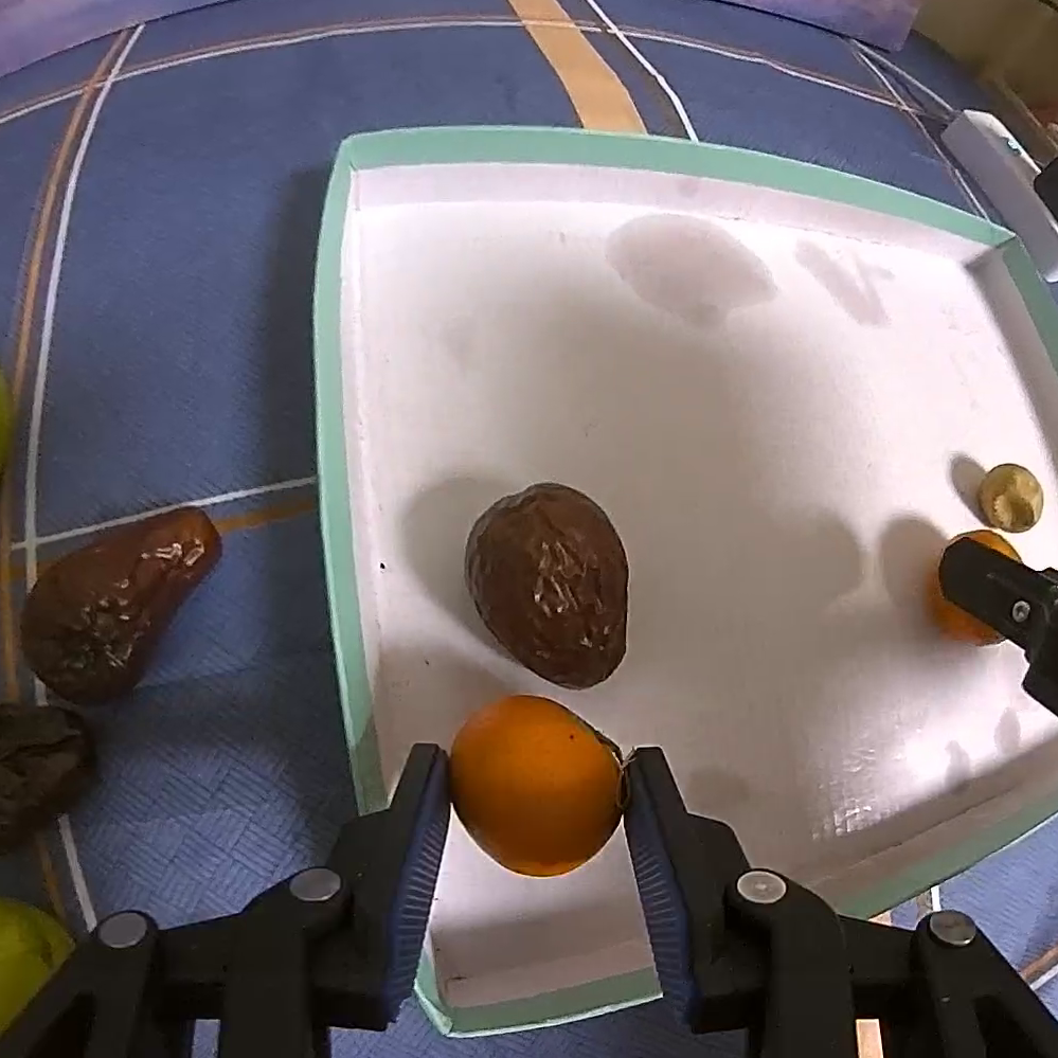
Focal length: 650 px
So the gripper opens to 80 millimetres. Is the orange fruit @ (532, 779) too wide for it?
(A) No
(B) Yes
(A)
Vertical direction only, in the image: which way is the dark wrinkled avocado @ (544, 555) from the orange fruit @ (532, 779), up or down?
(A) down
(B) up
(B)
Suppose the fingers open to 50 millimetres. Is the dark wrinkled avocado too wide to slip between them?
(A) No
(B) Yes
(A)
